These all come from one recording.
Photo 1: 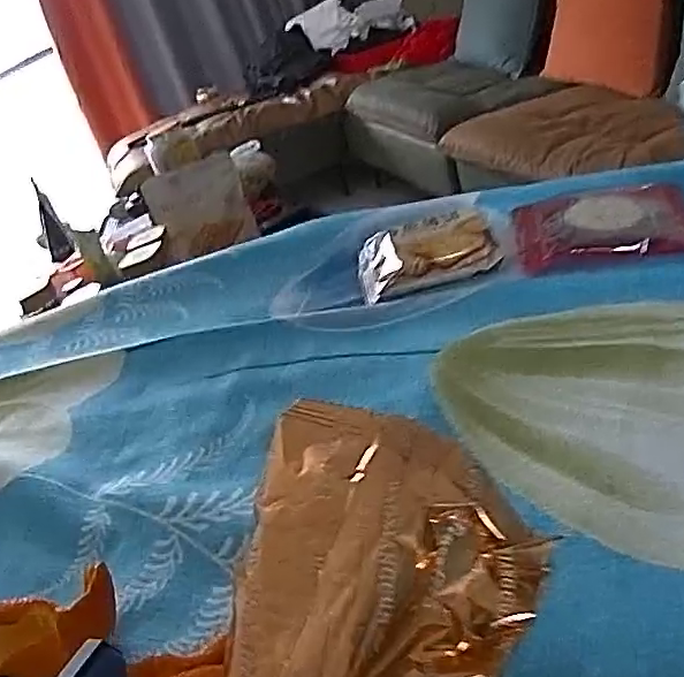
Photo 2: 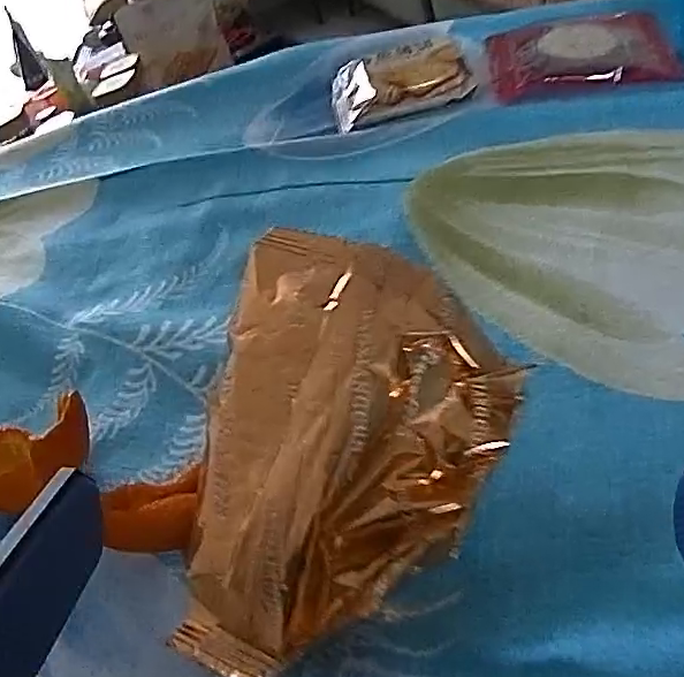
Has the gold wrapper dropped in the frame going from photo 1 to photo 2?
no

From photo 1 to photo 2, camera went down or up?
down

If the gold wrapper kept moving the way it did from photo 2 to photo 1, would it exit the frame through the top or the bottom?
the bottom

